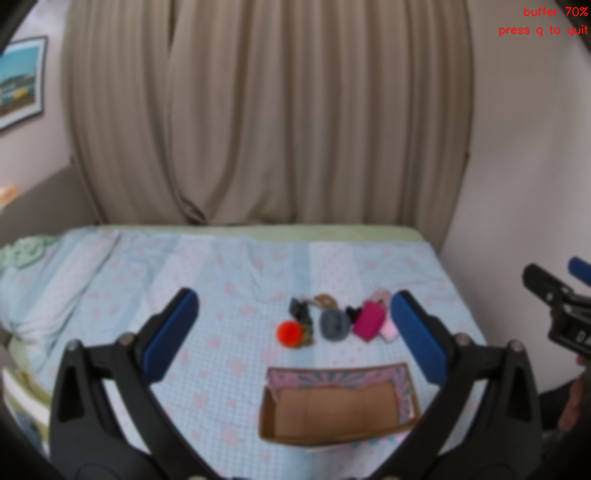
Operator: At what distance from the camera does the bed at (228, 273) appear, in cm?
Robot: 84 centimeters from the camera.
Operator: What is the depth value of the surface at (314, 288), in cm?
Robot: It's roughly 78 centimeters from the lens.
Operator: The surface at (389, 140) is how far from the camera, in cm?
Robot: 86 centimeters from the camera.
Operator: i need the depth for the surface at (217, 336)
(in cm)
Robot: 61 centimeters from the camera.
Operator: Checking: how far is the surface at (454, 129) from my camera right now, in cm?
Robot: 76 centimeters or so.
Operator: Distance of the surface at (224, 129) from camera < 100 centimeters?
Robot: yes
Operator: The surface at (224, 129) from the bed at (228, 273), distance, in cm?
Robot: Straight line: 55 centimeters.
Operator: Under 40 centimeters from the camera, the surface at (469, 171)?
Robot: no
